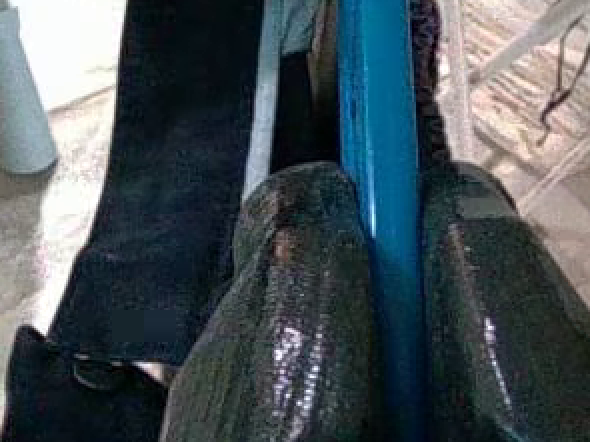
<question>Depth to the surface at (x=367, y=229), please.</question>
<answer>about 3.2in</answer>
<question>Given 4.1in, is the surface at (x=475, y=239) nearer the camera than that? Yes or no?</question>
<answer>yes</answer>
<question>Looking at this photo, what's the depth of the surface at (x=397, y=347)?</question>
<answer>about 3.0in</answer>
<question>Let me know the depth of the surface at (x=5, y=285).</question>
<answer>about 44.0in</answer>
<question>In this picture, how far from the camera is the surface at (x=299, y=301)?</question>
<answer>about 2.7in</answer>
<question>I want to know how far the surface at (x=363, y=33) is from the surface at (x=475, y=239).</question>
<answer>about 1.3in</answer>
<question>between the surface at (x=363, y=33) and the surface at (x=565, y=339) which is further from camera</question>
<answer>the surface at (x=363, y=33)</answer>
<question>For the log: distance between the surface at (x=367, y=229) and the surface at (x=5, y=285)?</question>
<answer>about 43.7in</answer>
